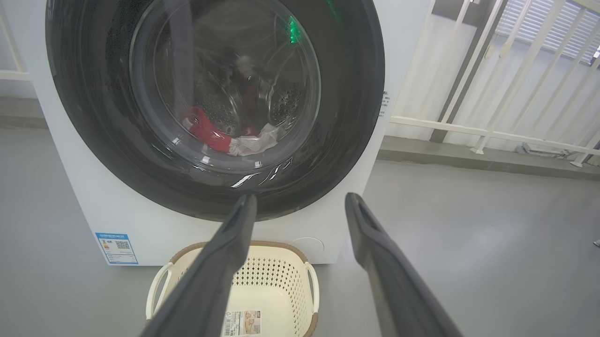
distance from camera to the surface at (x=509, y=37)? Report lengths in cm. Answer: 127.1
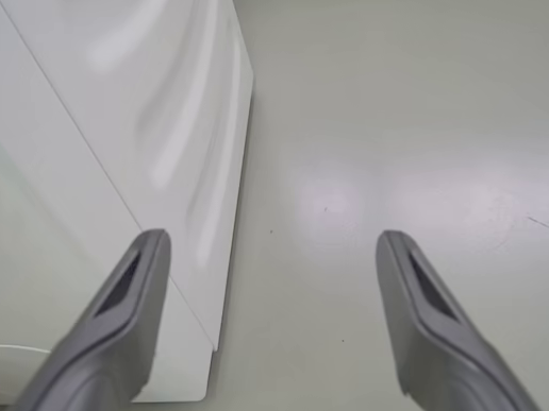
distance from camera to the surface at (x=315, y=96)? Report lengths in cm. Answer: 66.6
